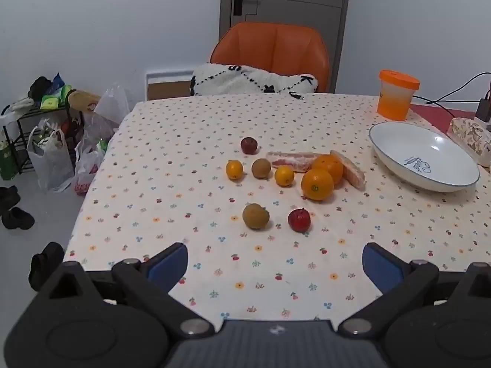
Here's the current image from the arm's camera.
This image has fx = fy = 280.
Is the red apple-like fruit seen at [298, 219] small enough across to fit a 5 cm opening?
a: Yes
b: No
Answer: a
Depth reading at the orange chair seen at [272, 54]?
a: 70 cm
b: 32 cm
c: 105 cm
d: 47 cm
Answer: c
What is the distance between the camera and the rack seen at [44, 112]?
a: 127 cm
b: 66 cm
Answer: a
